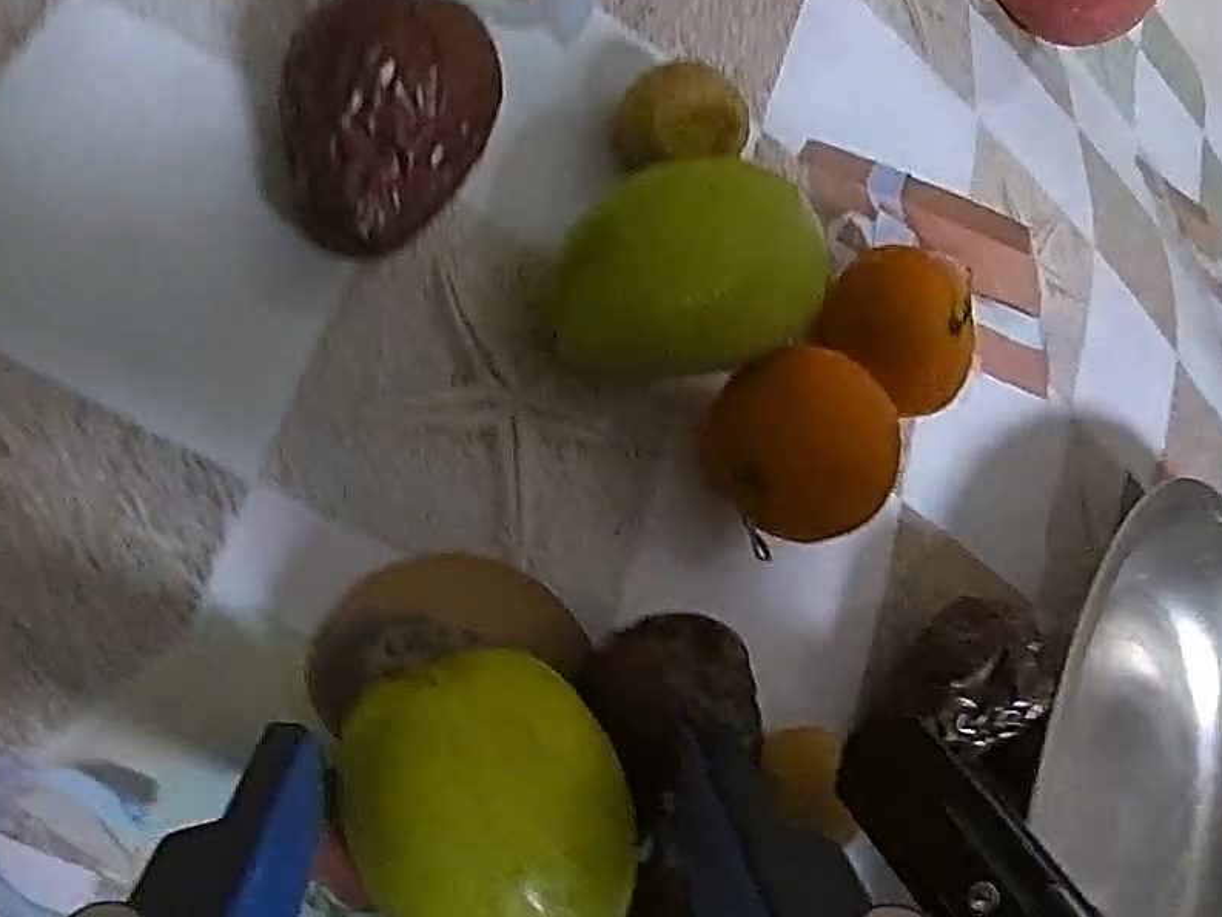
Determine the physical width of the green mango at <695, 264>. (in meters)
0.035 metres
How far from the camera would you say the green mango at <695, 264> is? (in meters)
0.143 metres
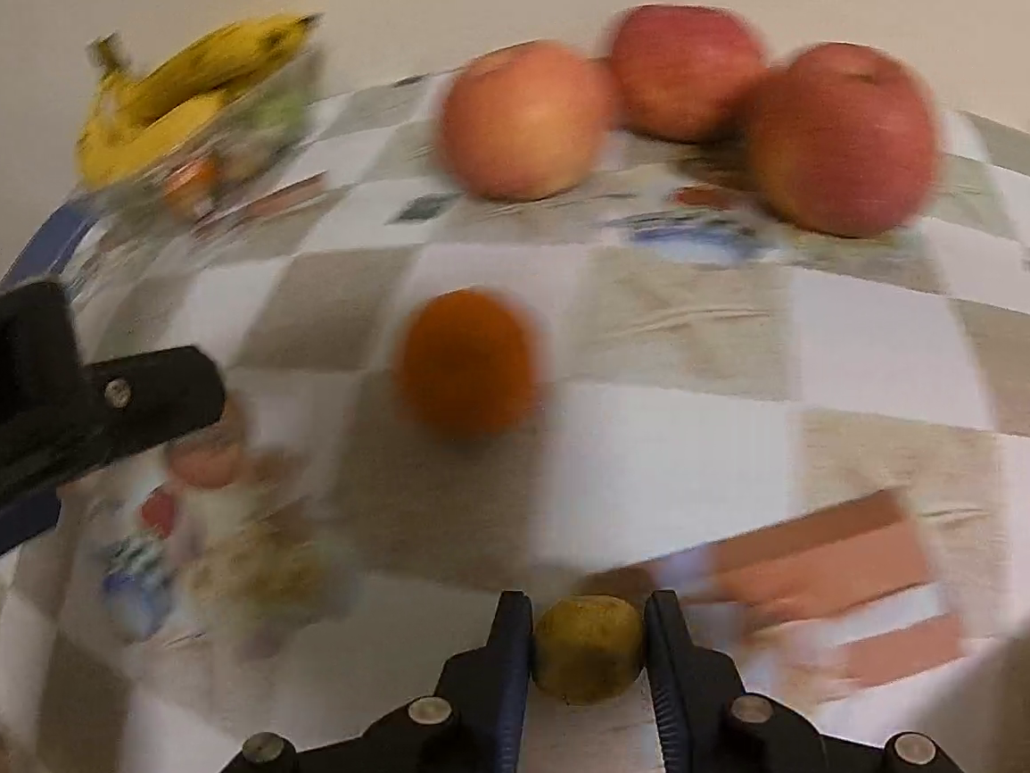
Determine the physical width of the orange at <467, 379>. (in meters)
0.036 metres
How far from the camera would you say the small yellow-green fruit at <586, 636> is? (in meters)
0.108 metres
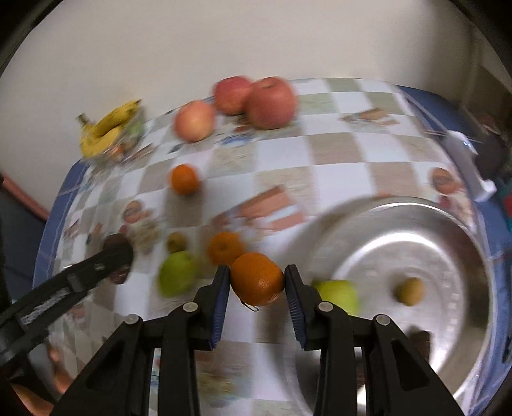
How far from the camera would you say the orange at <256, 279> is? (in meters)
0.109 metres
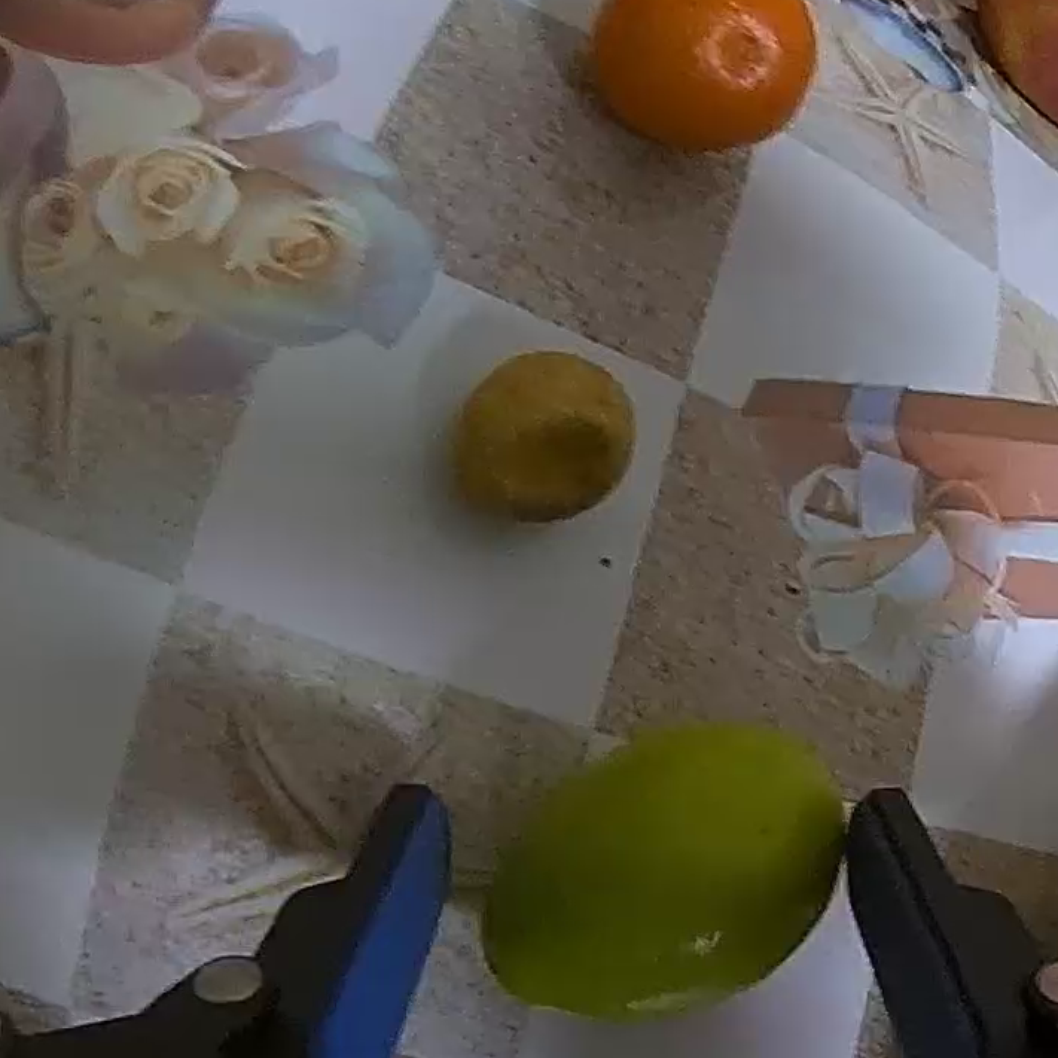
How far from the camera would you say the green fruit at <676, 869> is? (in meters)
0.107 metres
